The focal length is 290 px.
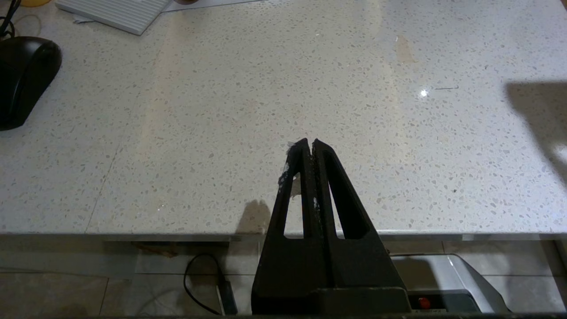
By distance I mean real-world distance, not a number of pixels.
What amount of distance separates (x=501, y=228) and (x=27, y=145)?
0.457m

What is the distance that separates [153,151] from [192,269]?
92.2 centimetres

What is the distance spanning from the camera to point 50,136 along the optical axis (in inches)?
11.77

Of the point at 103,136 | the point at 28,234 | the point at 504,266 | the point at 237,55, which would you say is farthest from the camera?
the point at 504,266

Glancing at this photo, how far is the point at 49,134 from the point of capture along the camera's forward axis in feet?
0.982

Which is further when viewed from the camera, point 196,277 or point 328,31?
point 196,277

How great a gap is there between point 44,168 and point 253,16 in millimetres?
285

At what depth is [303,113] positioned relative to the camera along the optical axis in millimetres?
307

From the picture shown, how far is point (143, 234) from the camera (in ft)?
0.844

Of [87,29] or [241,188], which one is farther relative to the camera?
[87,29]

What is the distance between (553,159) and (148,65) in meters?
0.434

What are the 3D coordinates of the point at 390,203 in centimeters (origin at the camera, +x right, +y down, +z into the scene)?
(9.7, 3.6, 26.4)

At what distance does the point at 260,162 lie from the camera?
28.4 centimetres

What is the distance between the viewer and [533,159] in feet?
0.919

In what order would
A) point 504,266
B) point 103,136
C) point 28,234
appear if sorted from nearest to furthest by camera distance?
point 28,234 → point 103,136 → point 504,266

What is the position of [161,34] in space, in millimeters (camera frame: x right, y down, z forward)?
(-150, -159, 358)

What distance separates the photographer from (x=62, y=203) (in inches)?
10.57

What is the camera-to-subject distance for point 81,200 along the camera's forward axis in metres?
0.270

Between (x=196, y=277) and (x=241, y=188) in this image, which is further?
(x=196, y=277)

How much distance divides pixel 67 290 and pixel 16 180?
105.6cm

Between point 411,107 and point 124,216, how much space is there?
30.2cm

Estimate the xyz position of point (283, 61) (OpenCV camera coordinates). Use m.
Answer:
(0.000, -0.118, 0.337)

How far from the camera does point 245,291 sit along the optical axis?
1059 mm
